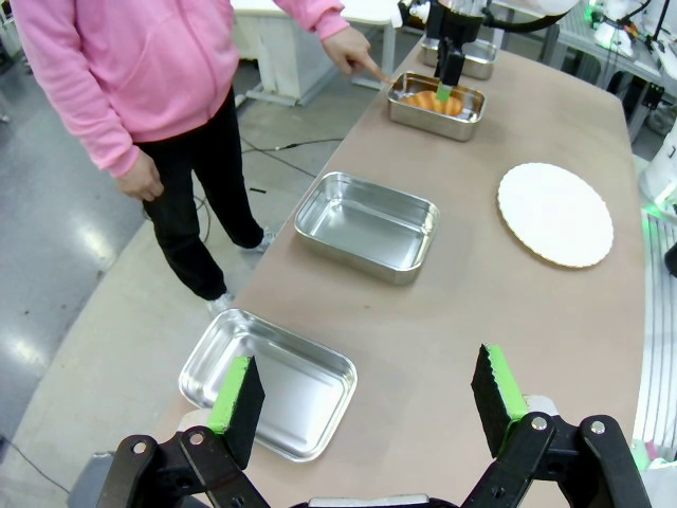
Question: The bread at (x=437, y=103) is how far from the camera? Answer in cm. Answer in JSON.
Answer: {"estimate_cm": 68.8}

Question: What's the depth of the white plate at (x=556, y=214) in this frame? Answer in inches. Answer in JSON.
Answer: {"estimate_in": 22.8}

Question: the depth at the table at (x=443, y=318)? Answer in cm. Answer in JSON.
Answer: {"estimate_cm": 49.6}

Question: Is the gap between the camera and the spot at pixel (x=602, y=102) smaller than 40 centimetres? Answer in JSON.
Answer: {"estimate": false}

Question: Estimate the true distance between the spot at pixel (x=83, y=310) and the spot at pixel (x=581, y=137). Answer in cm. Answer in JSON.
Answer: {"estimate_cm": 198.4}

